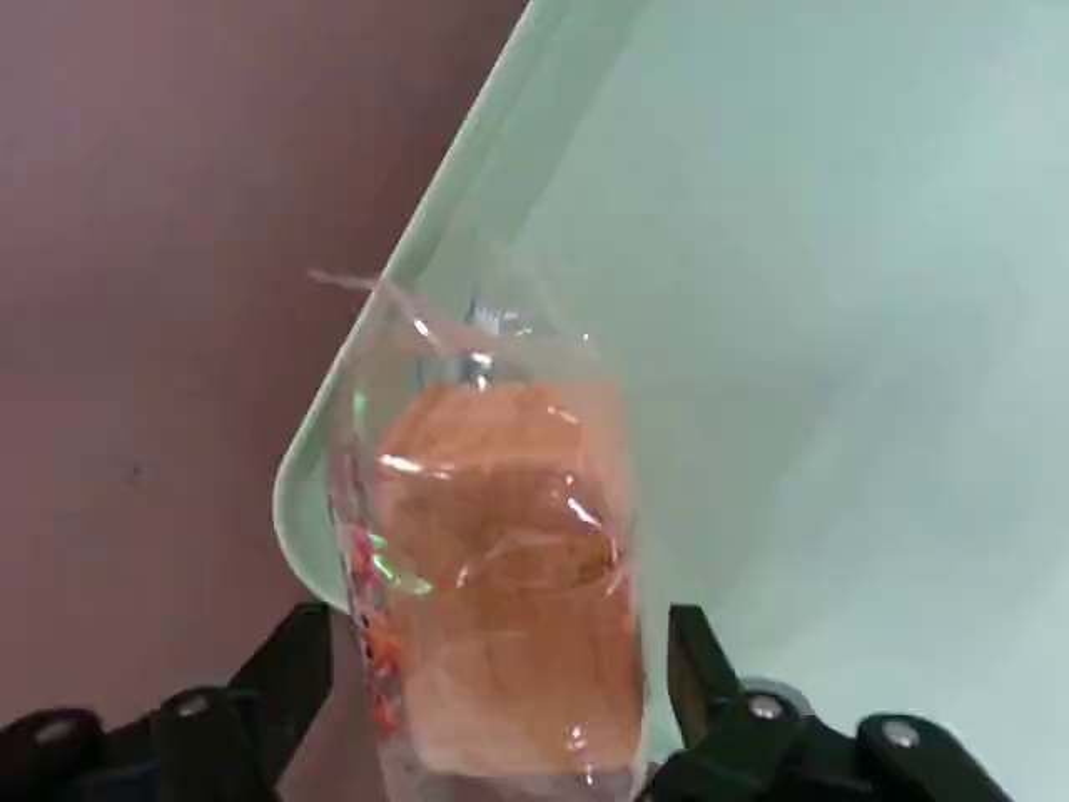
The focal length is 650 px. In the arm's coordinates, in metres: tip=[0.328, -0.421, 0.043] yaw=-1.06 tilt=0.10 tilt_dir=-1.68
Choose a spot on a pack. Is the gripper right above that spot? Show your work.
Pack: pixel (493, 577)
Spot straight below the gripper: (503, 620)
Offset right in the image ≈ -0.002 m
Offset up in the image ≈ 0.022 m
Image right, in the arm's axes = (cos(yaw), sin(yaw)) = (cos(-1.06), sin(-1.06)) = (0.489, -0.872)
Image up, in the arm's axes = (-sin(yaw), cos(yaw)) = (0.872, 0.489)
Move = offset right × image right + offset up × image up = -0.002 × (0.489, -0.872) + 0.022 × (0.872, 0.489) = (0.018, 0.013) m
New position = tip + move = (0.328, -0.421) + (0.018, 0.013) = (0.346, -0.408) m
Length of the move = √(0.018² + 0.013²) = 0.022 m
Lined up (within 0.02 m)? 0.022 ≥ 0.02, so no
